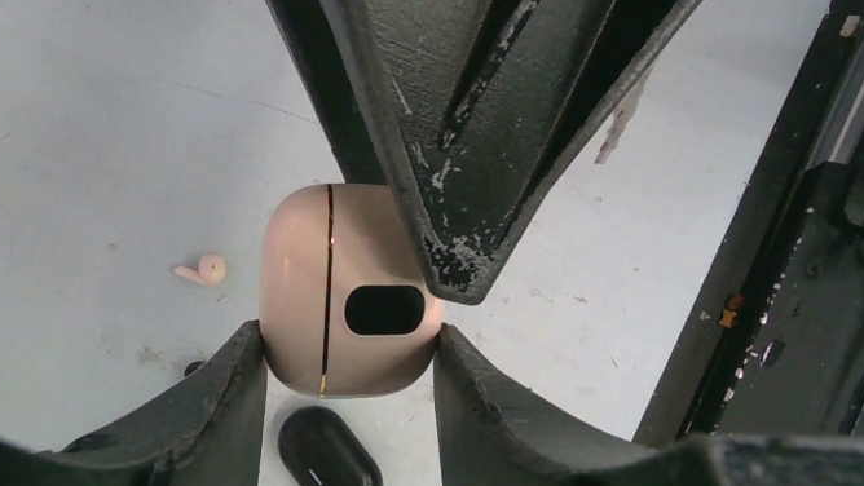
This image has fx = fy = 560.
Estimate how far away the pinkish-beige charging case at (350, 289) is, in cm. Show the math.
Real size ~ 5.0 cm
Edge pixels: (350, 185), (350, 396)
Size in the image = 396 - 185 = 211 px
Depth = focal length * real size / size in the image = 560 * 5.0 / 211 = 13.3 cm
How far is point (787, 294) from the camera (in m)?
0.30
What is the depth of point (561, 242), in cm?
31.9
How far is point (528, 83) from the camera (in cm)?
9.4
